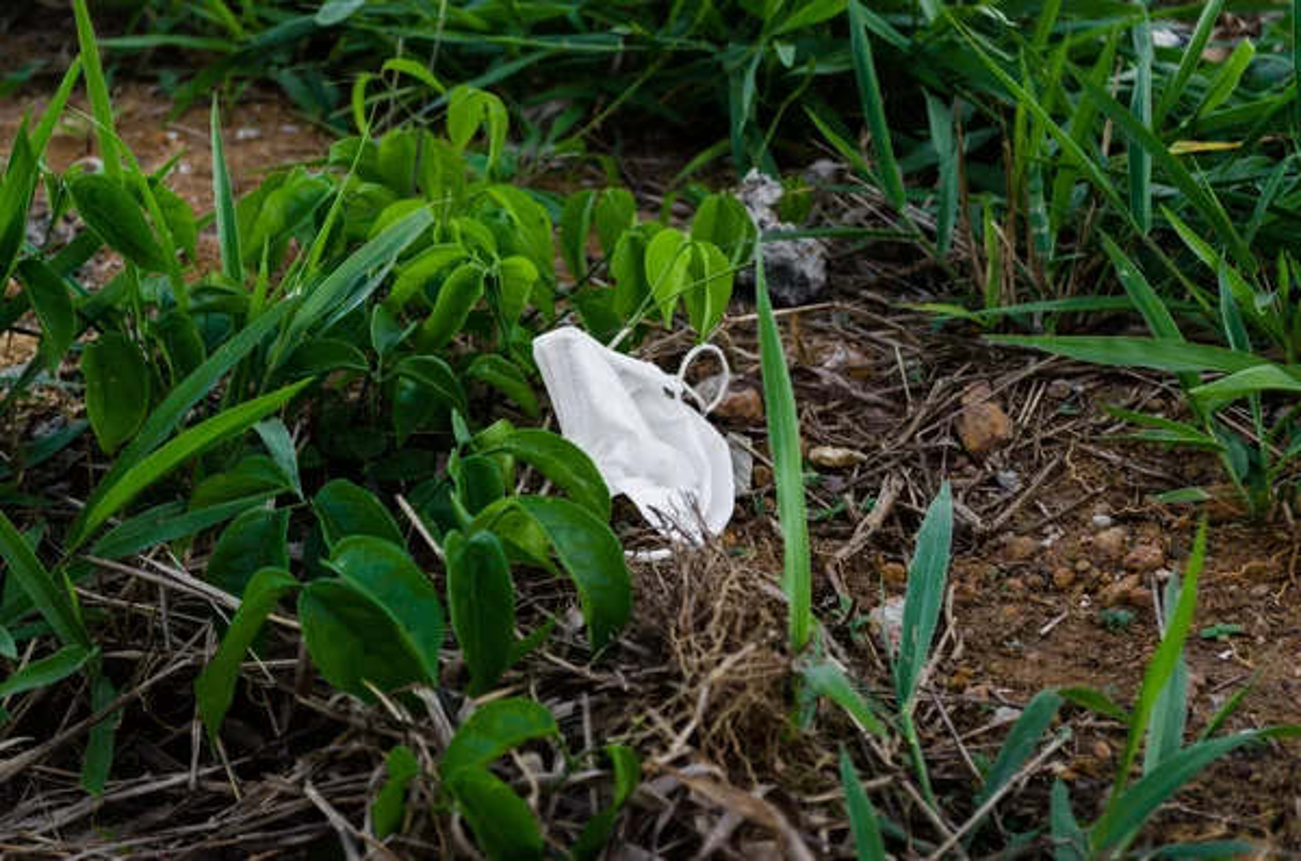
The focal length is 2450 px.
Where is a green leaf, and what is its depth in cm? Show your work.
Position in the image: (786, 467)
Edges: (760, 246), (803, 649)
Size in the image = √((803 - 760)² + (649 - 246)²) = 405 px
True size ≈ 18.1 cm
Depth = focal length × true size / size in the image = 2450 × 18.1 / 405 = 109.5 cm
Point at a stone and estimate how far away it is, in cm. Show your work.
Position in the image: (781, 254)
Edges: (751, 170), (807, 302)
Size in the image = √((807 - 751)² + (302 - 170)²) = 143 px
True size ≈ 8.8 cm
Depth = focal length × true size / size in the image = 2450 × 8.8 / 143 = 150.8 cm
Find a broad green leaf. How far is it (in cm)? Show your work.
Position in the image: (176, 410)
Edges: (70, 549), (280, 304)
Size in the image = √((280 - 70)² + (549 - 304)²) = 323 px
True size ≈ 15.5 cm
Depth = focal length × true size / size in the image = 2450 × 15.5 / 323 = 117.6 cm
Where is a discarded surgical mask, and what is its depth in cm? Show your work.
Position in the image: (640, 432)
Edges: (549, 332), (725, 525)
Size in the image = √((725 - 549)² + (525 - 332)²) = 261 px
True size ≈ 13.8 cm
Depth = focal length × true size / size in the image = 2450 × 13.8 / 261 = 129.5 cm
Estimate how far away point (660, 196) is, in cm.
168.4
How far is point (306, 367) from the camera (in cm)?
121.9
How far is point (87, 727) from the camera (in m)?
1.129
